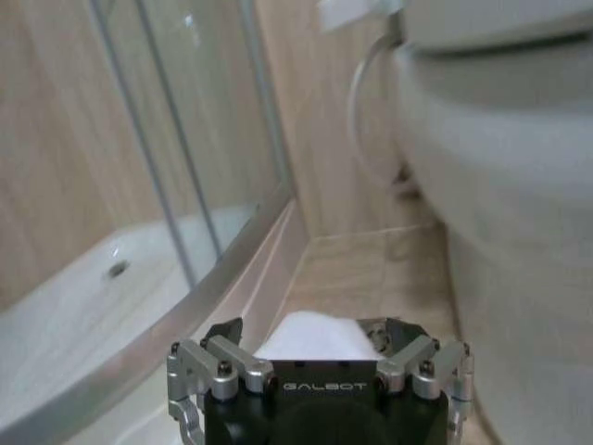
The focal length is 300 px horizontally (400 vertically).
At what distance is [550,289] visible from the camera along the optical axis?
0.789 ft

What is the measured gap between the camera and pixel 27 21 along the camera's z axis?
0.927 meters

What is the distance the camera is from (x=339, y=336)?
539 mm
